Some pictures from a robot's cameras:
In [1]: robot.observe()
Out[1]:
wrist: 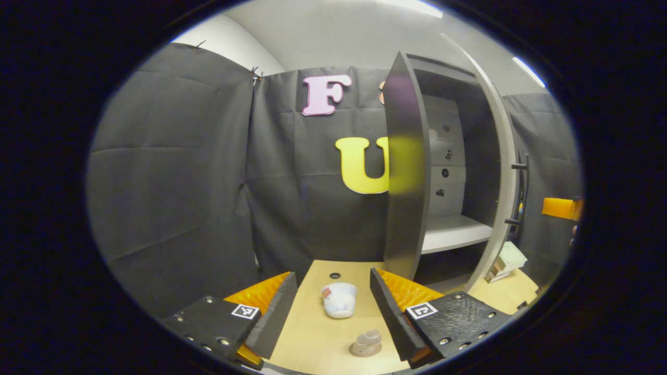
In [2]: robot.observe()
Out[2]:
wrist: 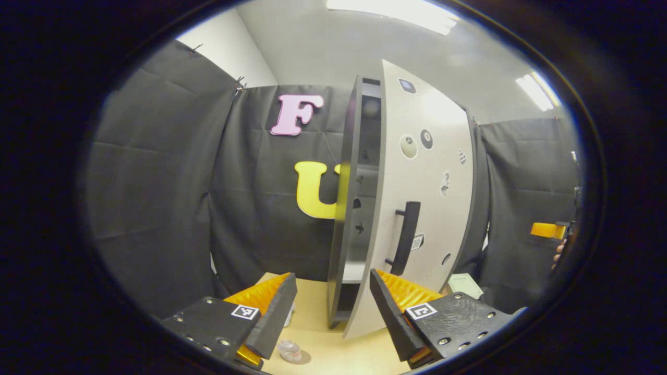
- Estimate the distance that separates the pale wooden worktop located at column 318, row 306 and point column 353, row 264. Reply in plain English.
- Measured point to point, the pale wooden worktop located at column 318, row 306 and point column 353, row 264 are 40.2 cm apart.
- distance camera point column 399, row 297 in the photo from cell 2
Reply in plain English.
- From where the picture was taken, point column 399, row 297 in the photo from cell 2 is about 8.5 cm away.
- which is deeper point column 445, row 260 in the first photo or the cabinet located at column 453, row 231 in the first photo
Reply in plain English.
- Of point column 445, row 260 in the first photo and the cabinet located at column 453, row 231 in the first photo, the one sitting further away is point column 445, row 260 in the first photo.
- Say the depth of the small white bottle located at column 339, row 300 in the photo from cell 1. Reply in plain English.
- The z-distance from the camera to the small white bottle located at column 339, row 300 in the photo from cell 1 is 46.9 cm.
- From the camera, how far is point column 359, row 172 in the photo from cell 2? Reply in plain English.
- The distance from the camera to point column 359, row 172 in the photo from cell 2 is 69.8 cm.
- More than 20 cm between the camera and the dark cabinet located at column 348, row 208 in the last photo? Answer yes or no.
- yes
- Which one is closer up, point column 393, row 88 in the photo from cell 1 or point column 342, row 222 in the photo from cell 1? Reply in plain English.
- Between point column 342, row 222 in the photo from cell 1 and point column 393, row 88 in the photo from cell 1, the nearer to the camera turns out to be point column 393, row 88 in the photo from cell 1.
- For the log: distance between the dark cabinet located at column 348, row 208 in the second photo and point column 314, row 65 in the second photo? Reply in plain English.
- The distance from the dark cabinet located at column 348, row 208 in the second photo to point column 314, row 65 in the second photo is 237.7 cm.
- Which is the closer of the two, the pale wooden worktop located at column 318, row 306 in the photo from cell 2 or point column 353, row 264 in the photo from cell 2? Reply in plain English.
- Depth-wise, of the pale wooden worktop located at column 318, row 306 in the photo from cell 2 and point column 353, row 264 in the photo from cell 2, the nearer is point column 353, row 264 in the photo from cell 2.
